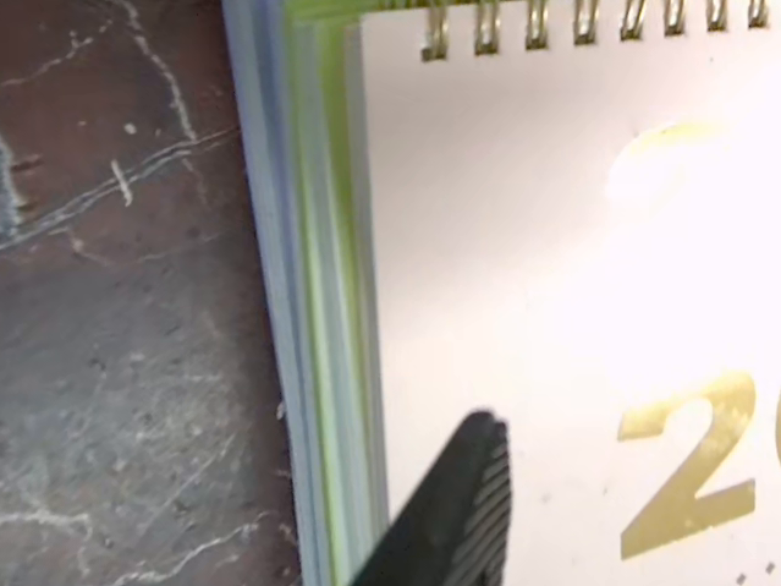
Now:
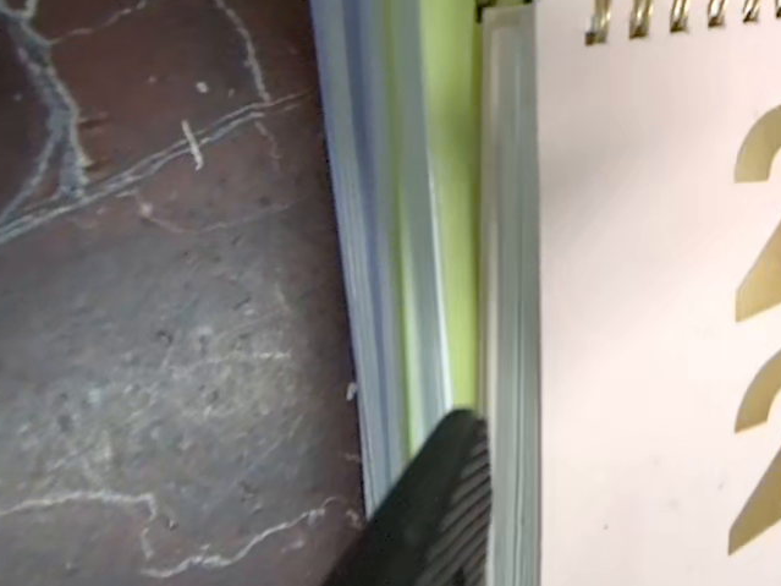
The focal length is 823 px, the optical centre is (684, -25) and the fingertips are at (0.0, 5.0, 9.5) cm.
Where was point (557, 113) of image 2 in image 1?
[400, 128]
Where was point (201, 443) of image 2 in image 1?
[135, 464]
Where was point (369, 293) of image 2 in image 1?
[289, 314]
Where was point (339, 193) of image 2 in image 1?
[260, 223]
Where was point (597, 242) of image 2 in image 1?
[456, 245]
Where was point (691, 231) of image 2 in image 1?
[557, 234]
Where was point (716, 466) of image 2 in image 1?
[598, 471]
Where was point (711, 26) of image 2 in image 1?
[587, 51]
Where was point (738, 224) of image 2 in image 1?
[613, 228]
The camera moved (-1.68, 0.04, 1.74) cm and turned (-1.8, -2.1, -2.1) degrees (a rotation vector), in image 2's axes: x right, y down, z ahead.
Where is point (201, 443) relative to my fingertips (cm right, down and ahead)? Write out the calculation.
Match in image 1: (135, 464)
Lens distortion: small
With the camera's turn undone = (135, 464) rotated by (1.8, 2.1, 2.1) degrees = (170, 400)
Shift in y = 400 - 443 = -43 px
Pixels from centre = 400 - (-25) = 425 px
Depth = (focal length * move down - pixels from centre * move ahead) / shift = (823 * 0.04 - 425 * 1.74) / (-43) = (32.92 - 739.5) / (-43) = -706.58 / (-43) = 16.4 cm
Right of the camera ~ -9.7 cm
Down from the camera ~ 8.8 cm
From the fingertips = (right, down, depth) - fingertips = (-9.7, 8.8, 16.4) - (0.0, 5.0, 9.5) = (-9.7, 3.8, 6.9) cm
Between the fingers? no
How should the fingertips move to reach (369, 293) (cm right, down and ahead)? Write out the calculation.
Match in image 1: (289, 314)
Lens distortion: small
With the camera's turn undone = (289, 314) rotated by (1.8, 2.1, 2.1) degrees = (319, 265)
Shift in x = 319 - 369 = -50 px
Pixels from centre = 319 - 684 = -365 px
Depth = (focal length * move right - pixels from centre * move ahead) / shift = (823 * (-1.68) - (-365) * 1.74) / (-50) = (-1382.64 - (-635.1)) / (-50) = -747.54 / (-50) = 15.0 cm
Right of the camera ~ -5.7 cm
Down from the camera ~ 5.4 cm
From the fingertips = (right, down, depth) - fingertips = (-5.7, 5.4, 15.0) - (0.0, 5.0, 9.5) = (-5.7, 0.4, 5.5) cm
Between the fingers? no
